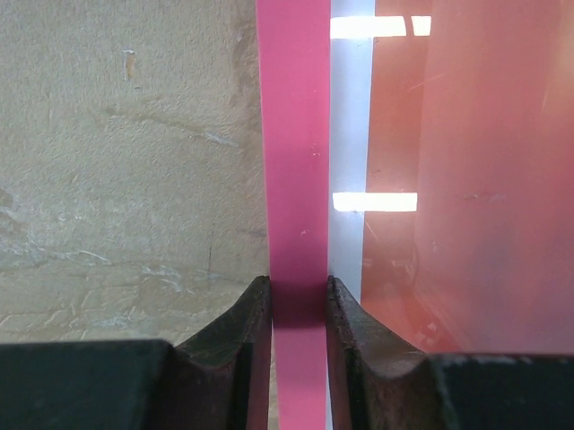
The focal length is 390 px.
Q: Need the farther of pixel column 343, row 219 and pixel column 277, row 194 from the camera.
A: Pixel column 343, row 219.
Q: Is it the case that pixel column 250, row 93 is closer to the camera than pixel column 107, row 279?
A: Yes.
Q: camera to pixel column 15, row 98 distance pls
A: 130 millimeters.
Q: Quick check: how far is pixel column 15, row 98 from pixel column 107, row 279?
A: 71 millimeters.
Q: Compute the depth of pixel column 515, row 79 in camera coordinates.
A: 127 millimeters.
